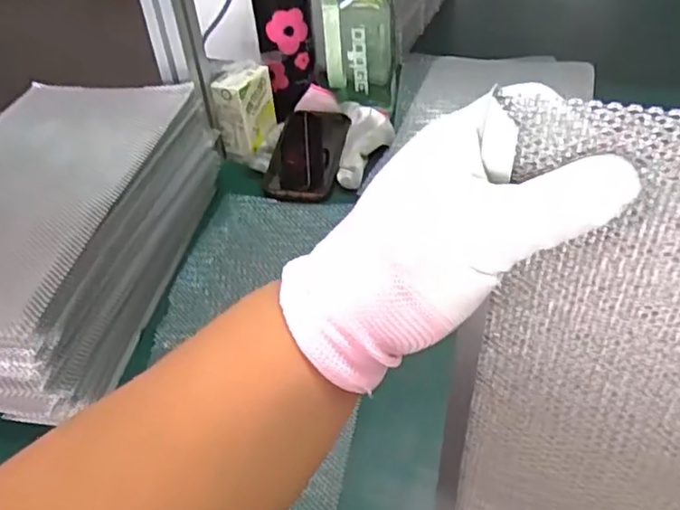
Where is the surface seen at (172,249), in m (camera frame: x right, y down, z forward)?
(-0.176, -0.006, 0.660)

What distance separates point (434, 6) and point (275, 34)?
39.9cm

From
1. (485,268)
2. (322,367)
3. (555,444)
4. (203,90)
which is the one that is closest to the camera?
(485,268)

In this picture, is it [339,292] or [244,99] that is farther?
[244,99]

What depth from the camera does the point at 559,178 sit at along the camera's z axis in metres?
0.214

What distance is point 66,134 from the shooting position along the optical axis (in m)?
0.643

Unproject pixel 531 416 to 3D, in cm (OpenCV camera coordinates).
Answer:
(9.1, 7.7, 30.0)

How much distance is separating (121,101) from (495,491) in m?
0.562

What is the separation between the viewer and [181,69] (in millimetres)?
709

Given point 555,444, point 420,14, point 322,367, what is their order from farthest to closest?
point 420,14, point 555,444, point 322,367

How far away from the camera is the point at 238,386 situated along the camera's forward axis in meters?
0.226

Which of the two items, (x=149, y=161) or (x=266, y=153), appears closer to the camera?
(x=149, y=161)

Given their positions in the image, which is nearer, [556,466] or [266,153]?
[556,466]

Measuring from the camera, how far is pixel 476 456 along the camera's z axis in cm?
33.9

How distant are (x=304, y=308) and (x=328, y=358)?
0.020m

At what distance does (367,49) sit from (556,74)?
24.5cm

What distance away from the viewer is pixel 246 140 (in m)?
0.766

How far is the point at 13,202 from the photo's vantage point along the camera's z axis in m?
0.622

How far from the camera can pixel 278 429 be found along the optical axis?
22.9cm

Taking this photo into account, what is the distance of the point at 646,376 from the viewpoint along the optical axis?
25.7cm

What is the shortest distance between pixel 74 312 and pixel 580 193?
16.16 inches

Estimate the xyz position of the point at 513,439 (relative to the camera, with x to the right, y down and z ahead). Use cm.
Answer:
(8.7, 9.3, 31.7)

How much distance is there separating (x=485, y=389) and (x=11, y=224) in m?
0.492
